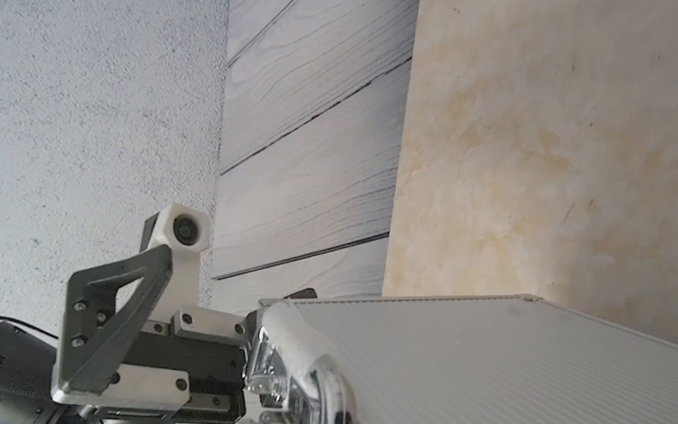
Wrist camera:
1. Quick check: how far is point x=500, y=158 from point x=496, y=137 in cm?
2.2 cm.
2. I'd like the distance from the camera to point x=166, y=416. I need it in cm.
29.1 cm.
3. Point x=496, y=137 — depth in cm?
46.6 cm.
